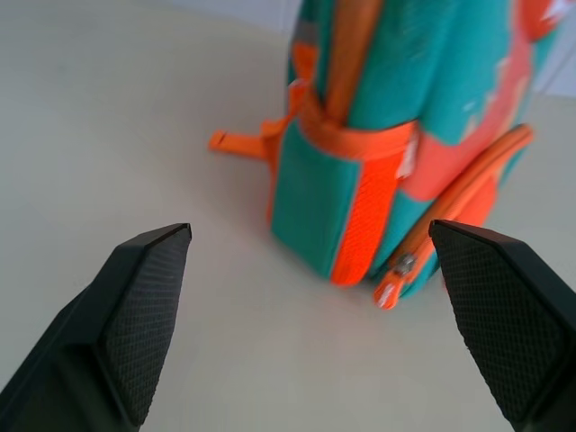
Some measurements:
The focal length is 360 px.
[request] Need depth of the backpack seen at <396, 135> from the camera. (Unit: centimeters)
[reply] Maybe 13.6 cm.
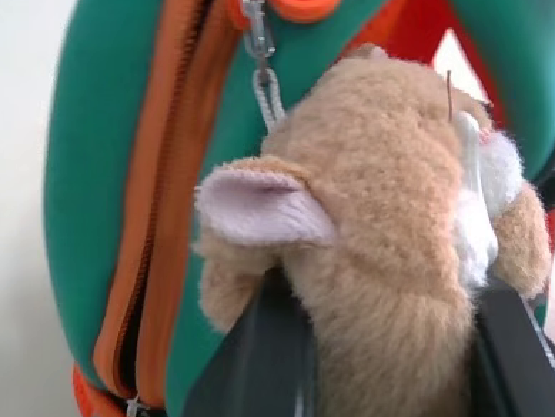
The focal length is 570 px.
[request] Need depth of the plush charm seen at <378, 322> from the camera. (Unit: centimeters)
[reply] Maybe 6.7 cm.
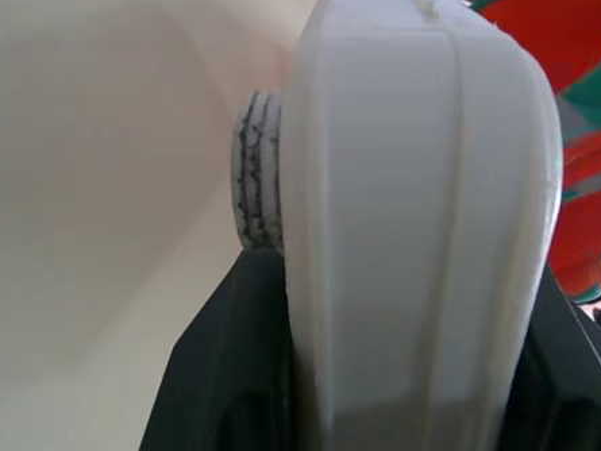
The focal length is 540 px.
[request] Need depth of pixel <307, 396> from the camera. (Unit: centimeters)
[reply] Maybe 6.2 cm.
